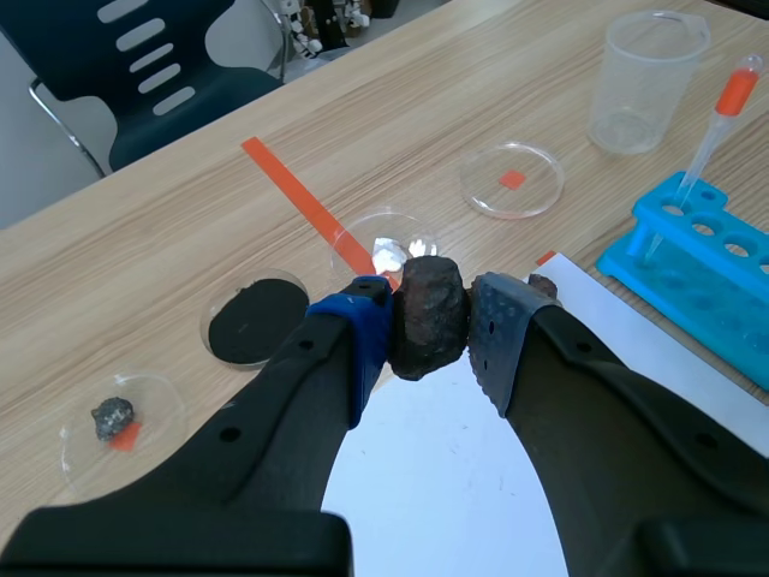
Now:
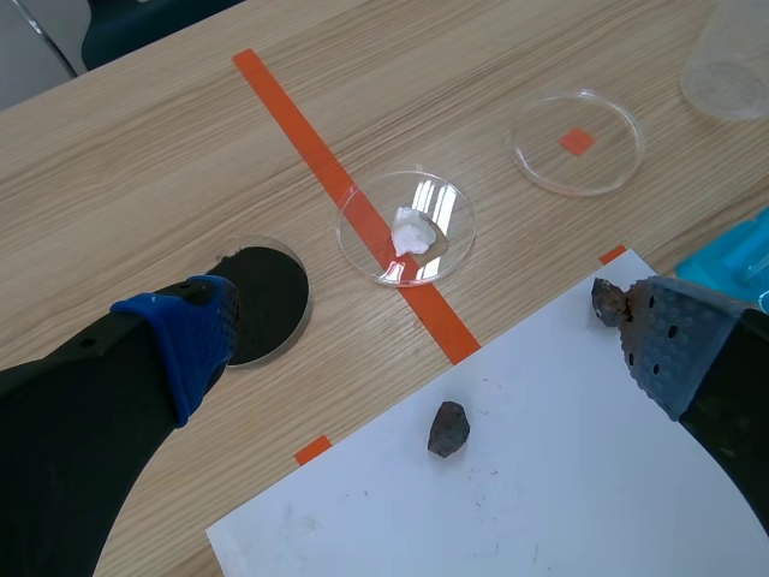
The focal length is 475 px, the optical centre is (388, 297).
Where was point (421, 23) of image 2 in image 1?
[386, 106]
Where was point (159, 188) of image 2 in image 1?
[188, 243]
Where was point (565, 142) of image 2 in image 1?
[503, 181]
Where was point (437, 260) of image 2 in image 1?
hidden
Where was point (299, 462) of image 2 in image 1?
hidden
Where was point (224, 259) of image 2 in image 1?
[242, 290]
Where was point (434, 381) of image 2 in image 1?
hidden
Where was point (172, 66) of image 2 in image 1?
[194, 154]
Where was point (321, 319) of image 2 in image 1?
hidden
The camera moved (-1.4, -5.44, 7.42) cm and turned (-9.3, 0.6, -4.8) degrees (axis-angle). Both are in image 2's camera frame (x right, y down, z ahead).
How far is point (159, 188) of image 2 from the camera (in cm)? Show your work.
In image 1: (188, 243)
Lens distortion: small
With the camera's turn undone = (188, 243) rotated by (9.3, -0.6, 4.8) degrees = (184, 145)
Shift in y = 145 - 188 = -43 px
Pixels from centre = 145 - 297 = -152 px
Depth = (focal length · move down - pixels from centre · move ahead) / shift = (475 · (-5.44) - (-152) · 7.42) / (-43) = (-2584 - (-1127.84)) / (-43) = -1456.16 / (-43) = 33.9 cm
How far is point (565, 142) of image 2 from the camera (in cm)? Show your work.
In image 1: (503, 181)
Lens distortion: small
With the camera's turn undone = (503, 181) rotated by (9.3, -0.6, 4.8) degrees = (517, 106)
Shift in x = 517 - 565 = -48 px
Pixels from centre = 517 - 388 = 129 px
Depth = (focal length · move right - pixels from centre · move ahead) / shift = (475 · (-1.4) - 129 · 7.42) / (-48) = (-665 - 957.18) / (-48) = -1622.18 / (-48) = 33.8 cm
